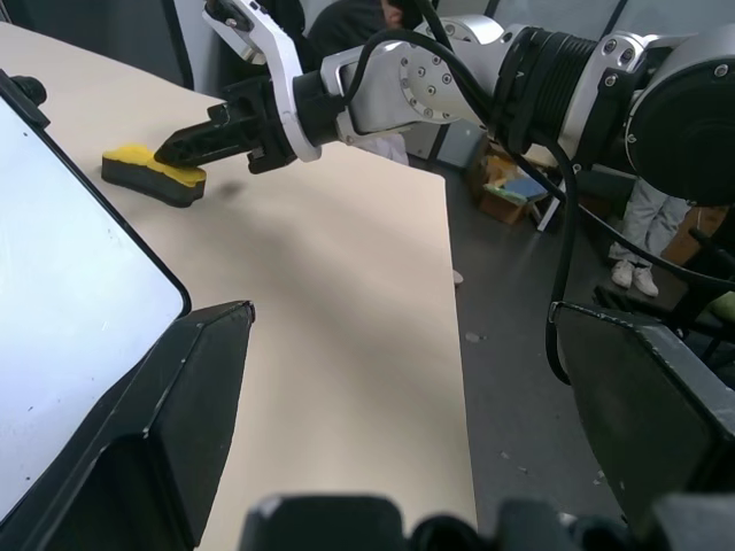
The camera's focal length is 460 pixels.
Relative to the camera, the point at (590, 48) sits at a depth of 24 cm.
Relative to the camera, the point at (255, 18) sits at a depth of 30 cm.
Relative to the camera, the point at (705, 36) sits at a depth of 21 cm.
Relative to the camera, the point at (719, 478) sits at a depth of 6 cm.
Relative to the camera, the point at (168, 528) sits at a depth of 6 cm.
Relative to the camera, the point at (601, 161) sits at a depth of 26 cm.
